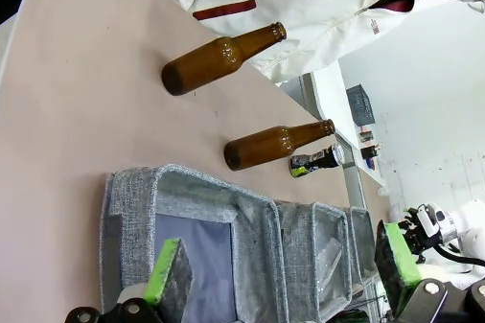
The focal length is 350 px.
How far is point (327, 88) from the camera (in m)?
1.54
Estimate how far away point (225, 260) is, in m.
0.51
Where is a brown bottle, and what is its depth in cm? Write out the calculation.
Pixel: (219, 57)
Opposite edges: (216, 39), (231, 72)
Size in the image = sqrt((231 - 216)^2 + (72 - 39)^2) = 36 px
Physical size ≈ 5.1 cm
Depth = focal length * physical size / size in the image = 350 * 5.1 / 36 = 49.6 cm
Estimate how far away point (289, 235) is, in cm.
58.5
